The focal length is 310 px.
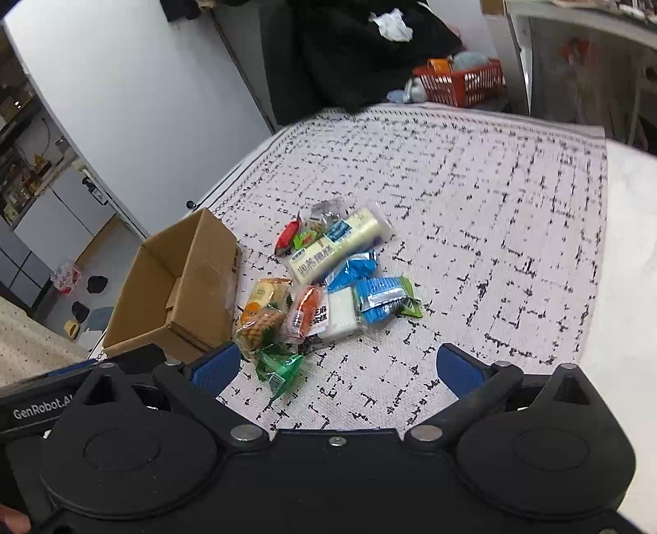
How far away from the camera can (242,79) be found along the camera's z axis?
4.392 ft

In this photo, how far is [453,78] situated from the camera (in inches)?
17.34

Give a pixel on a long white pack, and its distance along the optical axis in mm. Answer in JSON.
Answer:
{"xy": [337, 247], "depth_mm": 328}

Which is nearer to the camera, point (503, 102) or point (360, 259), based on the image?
point (360, 259)

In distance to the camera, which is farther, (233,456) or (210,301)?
(210,301)

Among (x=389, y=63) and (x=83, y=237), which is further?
(x=83, y=237)

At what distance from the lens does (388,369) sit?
0.813 feet

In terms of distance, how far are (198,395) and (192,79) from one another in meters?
1.571

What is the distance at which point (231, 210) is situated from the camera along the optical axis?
0.524m

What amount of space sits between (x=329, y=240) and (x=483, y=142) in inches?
10.74

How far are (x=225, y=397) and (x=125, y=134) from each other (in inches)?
51.18

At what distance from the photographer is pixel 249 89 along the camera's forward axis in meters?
1.390

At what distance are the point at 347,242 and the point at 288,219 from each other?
14.8 cm

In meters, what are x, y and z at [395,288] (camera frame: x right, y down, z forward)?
(0.051, 0.016, 0.266)

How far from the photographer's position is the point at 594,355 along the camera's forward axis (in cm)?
18.5

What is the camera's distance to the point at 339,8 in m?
0.477

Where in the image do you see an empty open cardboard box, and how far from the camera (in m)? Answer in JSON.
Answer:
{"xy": [181, 288], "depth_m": 0.283}

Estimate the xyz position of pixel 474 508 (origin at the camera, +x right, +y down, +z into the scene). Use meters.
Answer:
(0.022, 0.039, 0.035)

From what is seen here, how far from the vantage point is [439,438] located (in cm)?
5.4
